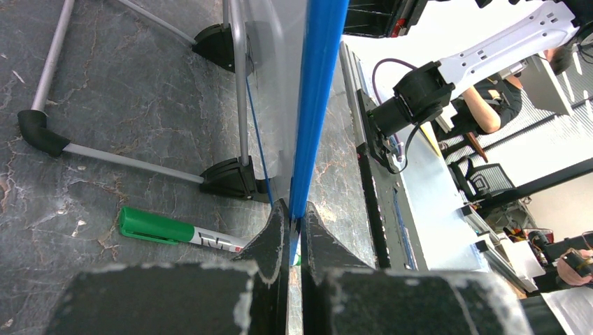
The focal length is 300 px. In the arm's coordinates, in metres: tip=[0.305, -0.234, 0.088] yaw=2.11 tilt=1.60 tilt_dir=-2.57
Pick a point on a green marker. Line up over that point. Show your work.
Green marker: pixel (145, 226)
Spot straight below the gripper: (209, 260)
Error right in the picture ≈ -0.046 m
Error up in the picture ≈ 0.001 m
Picture right, in the arm's axes = (cos(yaw), sin(yaw)) = (cos(2.11), sin(2.11)) = (-0.513, 0.858)
Picture up, in the arm's axes = (-sin(yaw), cos(yaw)) = (-0.858, -0.513)
Move = error right × picture right + error up × picture up = -0.046 × (-0.513, 0.858) + 0.001 × (-0.858, -0.513) = (0.023, -0.040) m
Target = tip + move = (0.305, -0.234) + (0.023, -0.040) = (0.328, -0.274) m
Distance to move = √(0.023² + (-0.040)²) = 0.046 m
Already lined up (within 0.02 m)? 0.046 ≥ 0.02, so no
